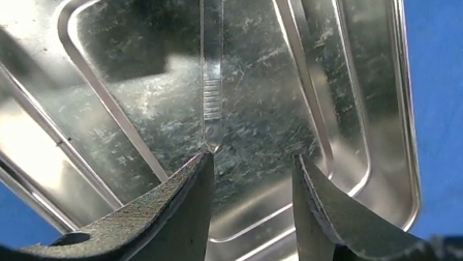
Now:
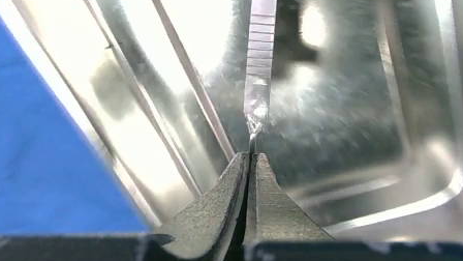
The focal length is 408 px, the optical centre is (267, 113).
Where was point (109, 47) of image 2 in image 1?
[59, 143]
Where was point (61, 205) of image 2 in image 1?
out of view
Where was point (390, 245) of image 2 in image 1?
on the gripper
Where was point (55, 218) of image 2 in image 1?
out of view
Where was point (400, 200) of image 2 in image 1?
hidden
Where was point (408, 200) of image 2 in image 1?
hidden
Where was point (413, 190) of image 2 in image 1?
hidden
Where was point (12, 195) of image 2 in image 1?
out of view
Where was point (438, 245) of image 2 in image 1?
on the gripper
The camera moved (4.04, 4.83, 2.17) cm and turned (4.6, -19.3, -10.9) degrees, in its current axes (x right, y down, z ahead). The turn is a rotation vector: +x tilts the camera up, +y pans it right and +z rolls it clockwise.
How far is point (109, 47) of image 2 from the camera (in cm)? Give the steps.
Same point in image 1: (59, 143)
Lens distortion: small
Corrected for the turn = (59, 143) rotated by (-4.6, 19.3, 10.9) degrees = (206, 148)
Shift in y = 148 - 47 = 101 px
Pixels from centre = 148 - 113 = 35 px
Depth = (focal length · move down - pixels from centre · move ahead) / shift = (408 · 4.83 - 35 · 2.17) / 101 = (1970.64 - 75.95) / 101 = 1894.69 / 101 = 18.8 cm
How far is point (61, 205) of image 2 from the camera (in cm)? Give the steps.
Same point in image 1: out of view, so can't triangulate
Depth ≈ 22.6 cm
